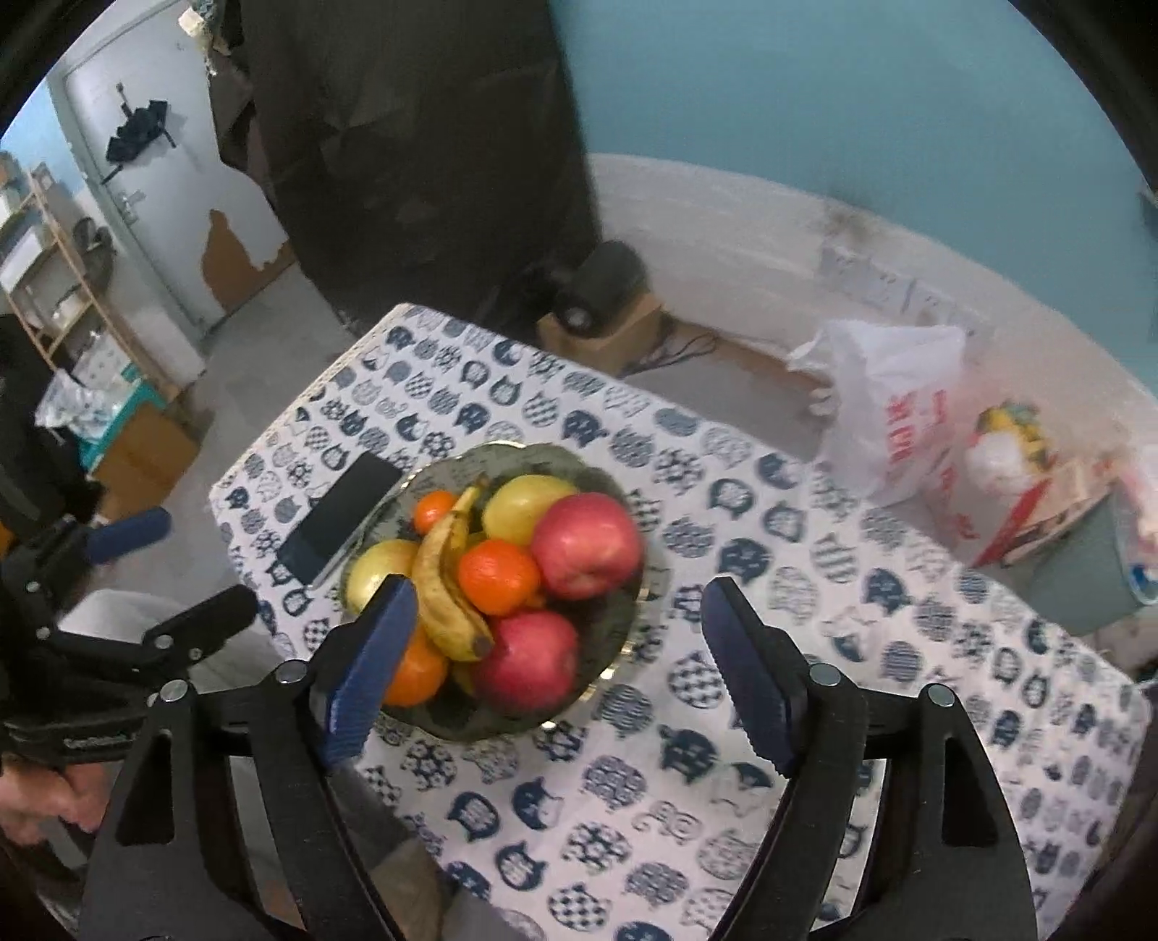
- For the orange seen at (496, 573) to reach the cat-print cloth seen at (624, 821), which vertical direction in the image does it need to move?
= down
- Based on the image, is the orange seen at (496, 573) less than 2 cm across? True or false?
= False
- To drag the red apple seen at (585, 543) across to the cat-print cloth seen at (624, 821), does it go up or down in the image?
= down
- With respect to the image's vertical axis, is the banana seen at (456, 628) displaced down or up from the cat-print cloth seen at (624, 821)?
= up
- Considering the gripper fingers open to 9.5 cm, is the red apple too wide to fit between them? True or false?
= False
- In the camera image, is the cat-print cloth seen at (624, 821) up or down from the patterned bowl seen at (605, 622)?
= down
